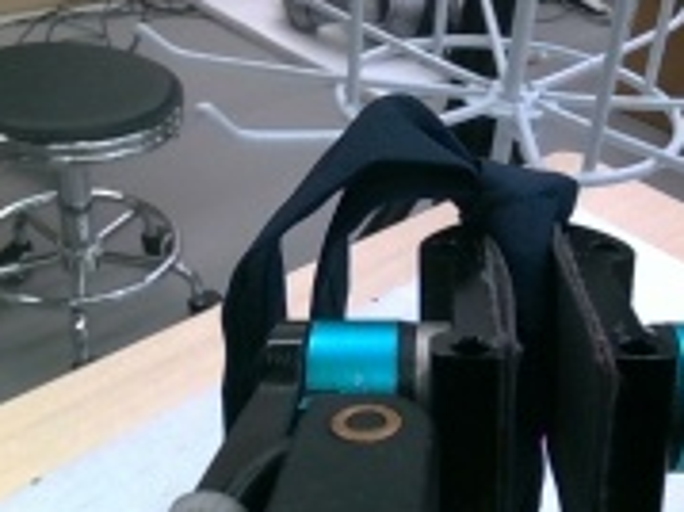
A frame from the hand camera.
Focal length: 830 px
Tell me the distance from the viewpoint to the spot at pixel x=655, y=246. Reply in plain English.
The distance from the camera to the spot at pixel x=655, y=246 is 0.575 m.

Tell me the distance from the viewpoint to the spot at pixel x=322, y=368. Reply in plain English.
The distance from the camera to the spot at pixel x=322, y=368 is 0.087 m.

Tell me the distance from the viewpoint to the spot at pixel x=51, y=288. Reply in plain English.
The distance from the camera to the spot at pixel x=51, y=288 is 1.462 m.

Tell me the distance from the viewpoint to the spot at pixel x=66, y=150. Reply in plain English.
The distance from the camera to the spot at pixel x=66, y=150 is 1.103 m.

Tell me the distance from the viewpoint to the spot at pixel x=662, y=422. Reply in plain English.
The distance from the camera to the spot at pixel x=662, y=422 is 0.078 m.

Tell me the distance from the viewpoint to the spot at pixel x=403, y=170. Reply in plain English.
The distance from the camera to the spot at pixel x=403, y=170 is 0.121 m.

